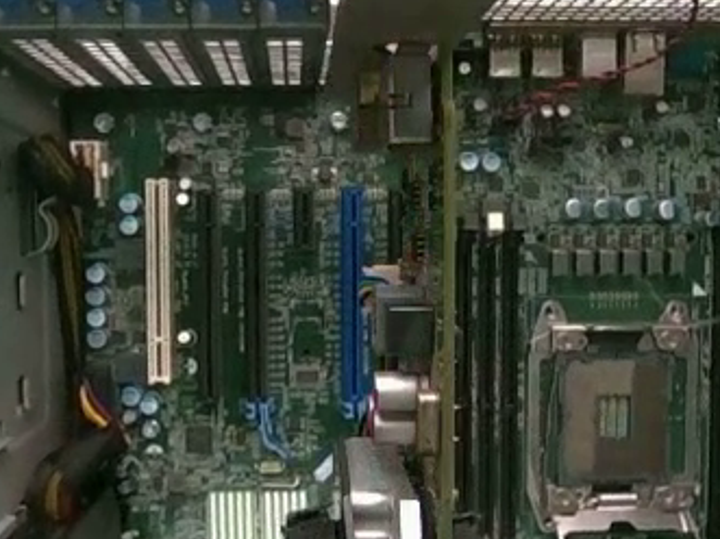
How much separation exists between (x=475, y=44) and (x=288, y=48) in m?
0.095

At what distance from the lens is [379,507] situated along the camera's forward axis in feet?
0.424

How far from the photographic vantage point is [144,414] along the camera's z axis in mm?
366

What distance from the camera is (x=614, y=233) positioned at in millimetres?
380

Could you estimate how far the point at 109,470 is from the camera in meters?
0.335

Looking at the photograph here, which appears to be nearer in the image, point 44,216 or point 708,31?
point 44,216

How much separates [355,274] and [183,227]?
7.6 cm

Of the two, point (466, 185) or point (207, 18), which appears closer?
point (207, 18)

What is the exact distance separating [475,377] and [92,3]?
22.0 cm

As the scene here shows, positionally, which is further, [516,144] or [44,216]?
[516,144]

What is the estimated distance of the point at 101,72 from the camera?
323 mm

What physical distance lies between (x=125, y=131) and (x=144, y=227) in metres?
0.042

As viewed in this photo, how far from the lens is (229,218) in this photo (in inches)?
14.51

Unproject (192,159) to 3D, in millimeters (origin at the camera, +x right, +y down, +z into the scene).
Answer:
(-72, -47, 367)

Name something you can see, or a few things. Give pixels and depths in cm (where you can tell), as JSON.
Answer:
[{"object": "gpu", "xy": [447, 387]}, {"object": "CPU socket", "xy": [603, 420], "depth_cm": 38.2}]

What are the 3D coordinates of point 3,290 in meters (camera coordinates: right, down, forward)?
(-0.123, 0.007, 0.289)

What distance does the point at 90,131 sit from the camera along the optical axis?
1.193 feet

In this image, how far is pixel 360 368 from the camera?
14.58 inches
